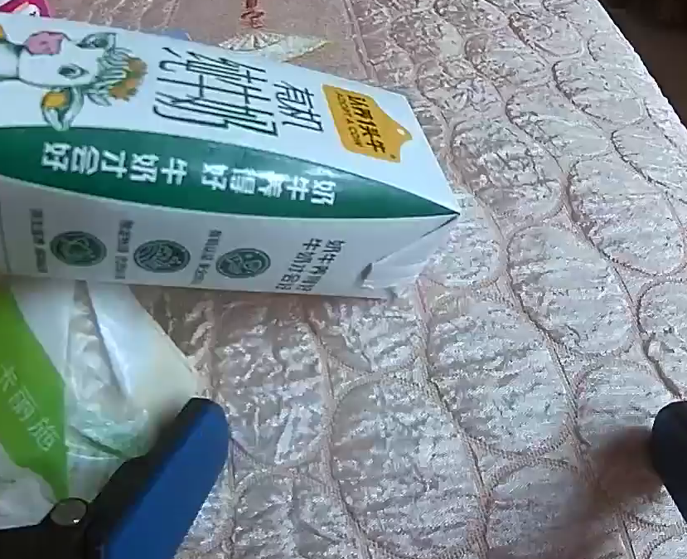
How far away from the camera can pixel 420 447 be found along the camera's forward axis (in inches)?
4.38

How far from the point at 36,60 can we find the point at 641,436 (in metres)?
0.16

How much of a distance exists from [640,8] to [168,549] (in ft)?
4.30

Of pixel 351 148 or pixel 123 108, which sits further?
pixel 351 148

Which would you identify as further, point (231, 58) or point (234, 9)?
point (234, 9)

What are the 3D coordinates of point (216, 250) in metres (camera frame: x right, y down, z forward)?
(-0.025, -0.005, 0.099)

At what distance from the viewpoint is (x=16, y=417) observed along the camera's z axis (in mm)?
93

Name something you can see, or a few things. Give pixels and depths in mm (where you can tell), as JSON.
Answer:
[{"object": "green-and-white milk carton", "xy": [162, 159], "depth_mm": 84}, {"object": "white tissue pack", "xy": [5, 416]}]

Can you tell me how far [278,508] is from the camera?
108 millimetres

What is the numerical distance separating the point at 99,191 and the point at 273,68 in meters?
0.05

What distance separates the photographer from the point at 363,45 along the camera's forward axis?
0.21 meters

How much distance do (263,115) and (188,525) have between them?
0.08 m

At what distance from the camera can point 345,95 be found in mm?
119

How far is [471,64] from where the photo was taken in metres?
0.19

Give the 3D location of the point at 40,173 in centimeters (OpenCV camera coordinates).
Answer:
(-5.2, -1.7, 7.4)

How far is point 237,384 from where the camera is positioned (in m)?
0.13

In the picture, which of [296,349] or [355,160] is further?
[296,349]

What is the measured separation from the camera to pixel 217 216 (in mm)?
91
